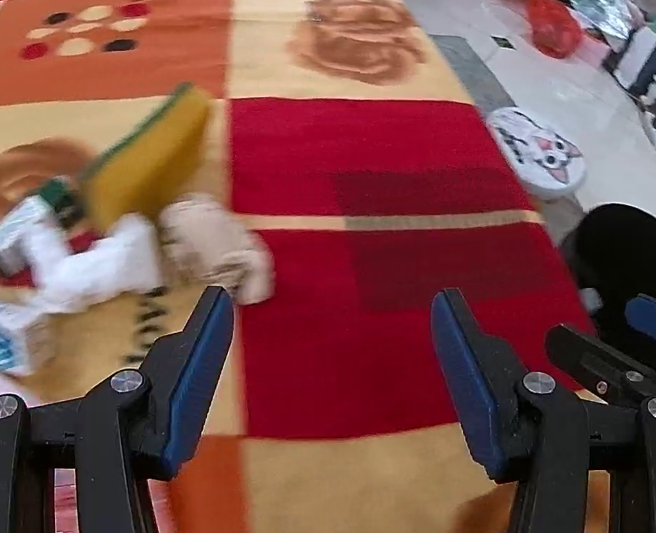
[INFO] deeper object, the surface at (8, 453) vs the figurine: Not in this picture.
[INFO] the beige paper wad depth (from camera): 8.8 inches.
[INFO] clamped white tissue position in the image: No clamped white tissue visible.
